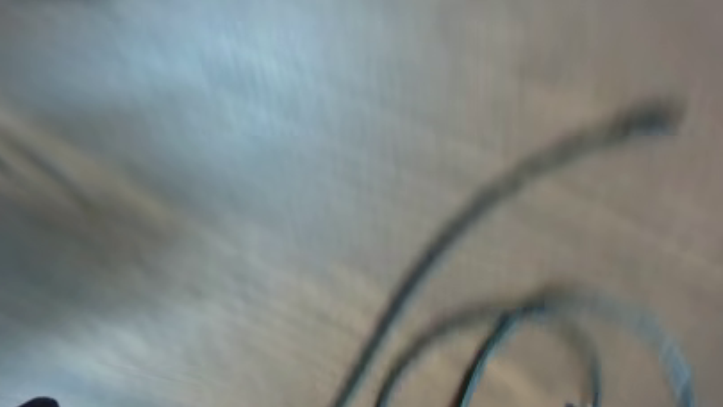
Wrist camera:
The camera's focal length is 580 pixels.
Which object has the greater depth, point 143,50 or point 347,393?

Point 347,393.

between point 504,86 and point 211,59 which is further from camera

Point 504,86.

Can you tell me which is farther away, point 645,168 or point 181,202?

Point 645,168.

